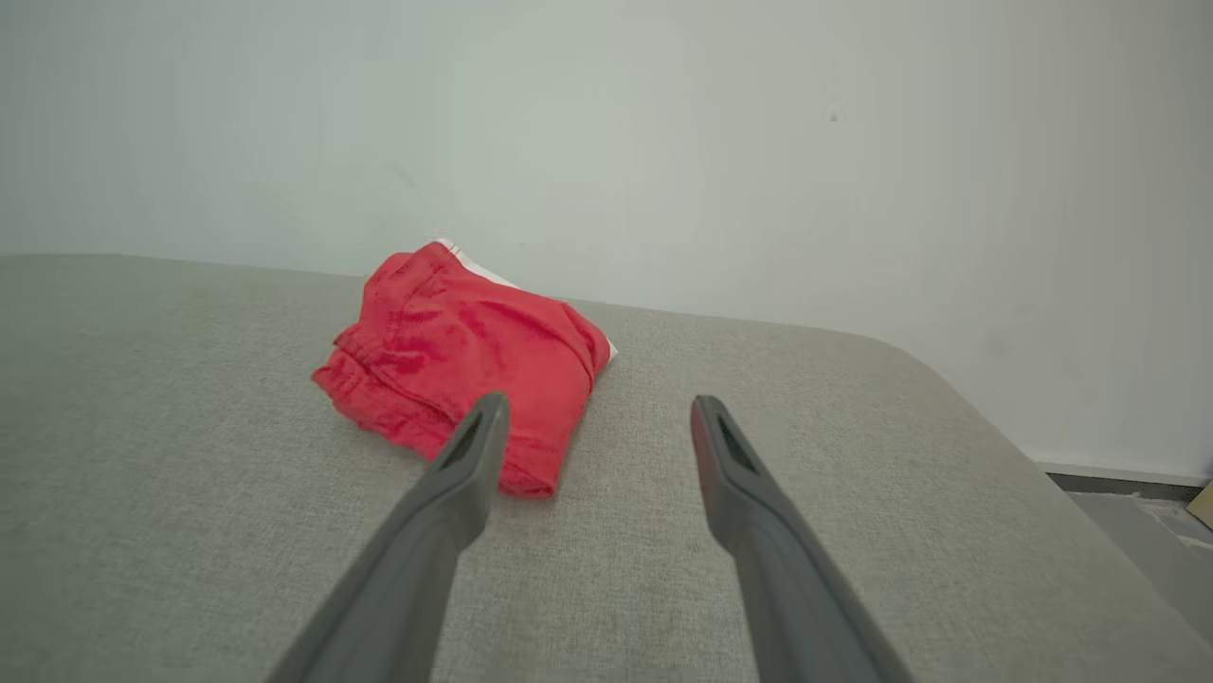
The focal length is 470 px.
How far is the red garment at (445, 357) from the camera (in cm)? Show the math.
True span ~ 13.1 cm
Endpoints: (360, 316), (578, 421)
Span in pixels = sqrt((578 - 360)**2 + (421 - 316)**2) = 242 px
Depth = focal length * true span / span in pixels = 470 * 13.1 / 242 = 25.4 cm
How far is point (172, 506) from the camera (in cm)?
20.7
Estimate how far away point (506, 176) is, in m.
0.609
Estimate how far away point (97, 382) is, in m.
0.270
